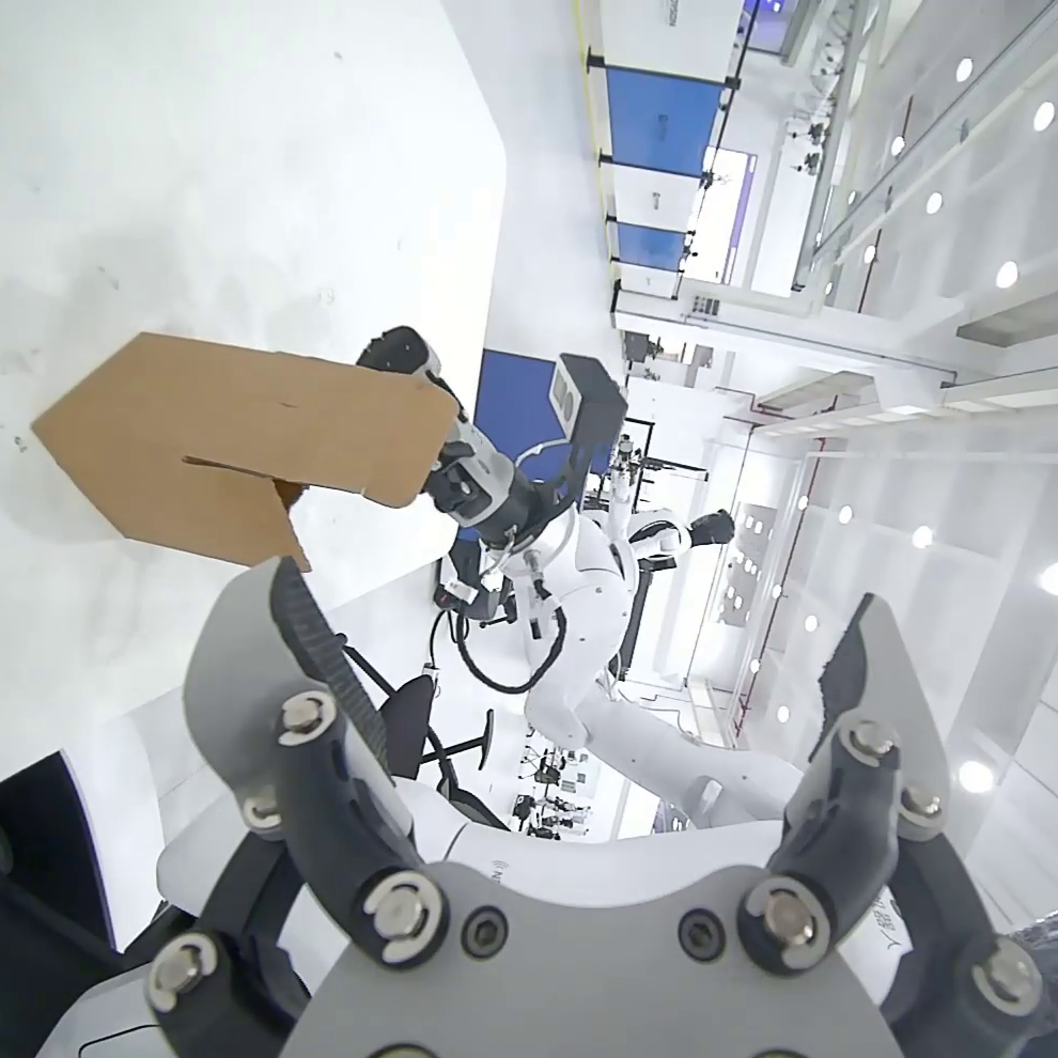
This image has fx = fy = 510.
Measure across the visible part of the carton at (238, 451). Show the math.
Physical size ≈ 11.1 cm
Opposite edges: (219, 560), (256, 351)
Apparent size = √((256 − 219)² + (560 − 351)²) = 212 px
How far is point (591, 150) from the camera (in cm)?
409.3
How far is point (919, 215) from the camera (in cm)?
525.5
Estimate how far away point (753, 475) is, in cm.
689.7
